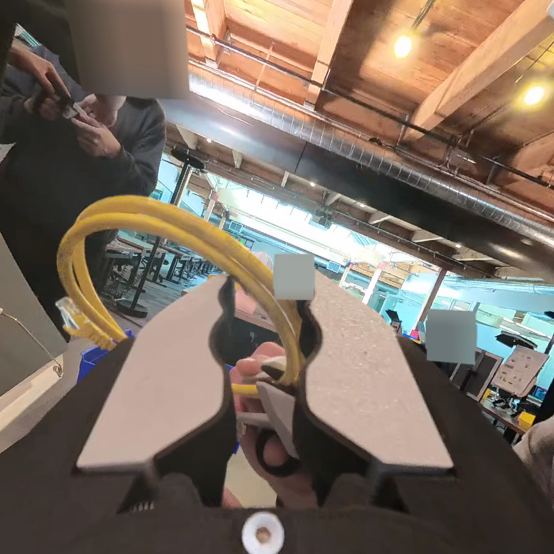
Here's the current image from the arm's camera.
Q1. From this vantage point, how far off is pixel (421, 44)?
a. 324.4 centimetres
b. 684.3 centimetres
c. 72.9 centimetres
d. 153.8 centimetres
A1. a

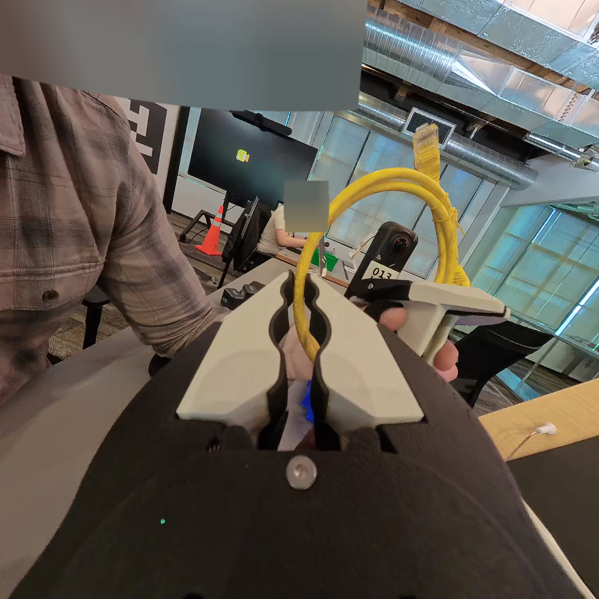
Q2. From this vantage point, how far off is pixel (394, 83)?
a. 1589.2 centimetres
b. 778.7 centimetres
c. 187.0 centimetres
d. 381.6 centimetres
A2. d

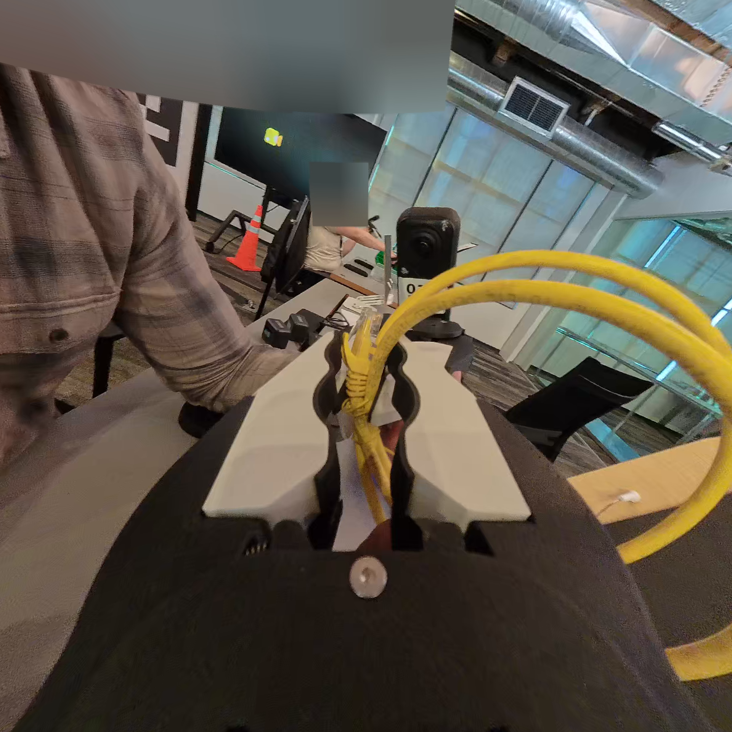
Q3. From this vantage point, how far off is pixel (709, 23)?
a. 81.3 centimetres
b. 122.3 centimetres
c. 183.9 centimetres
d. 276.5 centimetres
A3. c

